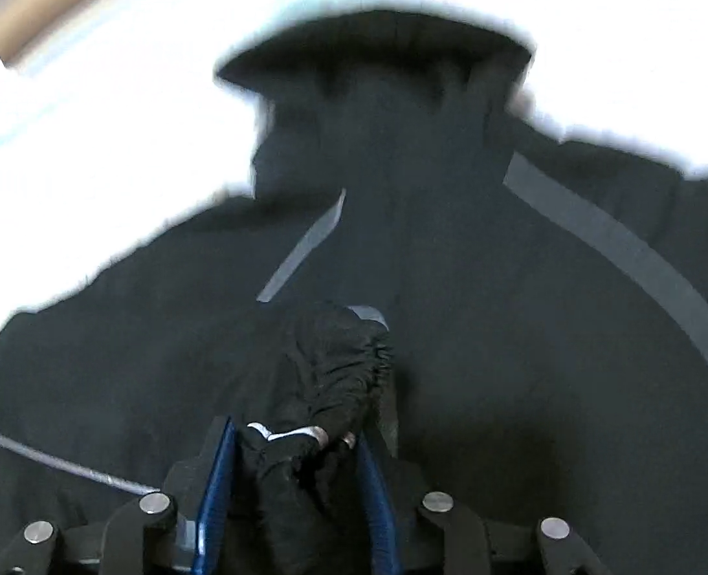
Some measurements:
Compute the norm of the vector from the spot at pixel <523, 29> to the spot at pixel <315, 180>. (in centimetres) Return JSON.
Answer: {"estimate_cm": 41.0}
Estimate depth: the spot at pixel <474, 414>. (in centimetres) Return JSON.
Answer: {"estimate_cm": 17.2}
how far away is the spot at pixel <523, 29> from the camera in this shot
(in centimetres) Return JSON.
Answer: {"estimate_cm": 42.2}
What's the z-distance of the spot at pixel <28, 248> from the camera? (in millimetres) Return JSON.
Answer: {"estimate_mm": 394}
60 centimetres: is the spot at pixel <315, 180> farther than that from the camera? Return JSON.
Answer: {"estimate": false}
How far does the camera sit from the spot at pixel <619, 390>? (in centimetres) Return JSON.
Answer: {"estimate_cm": 15.8}
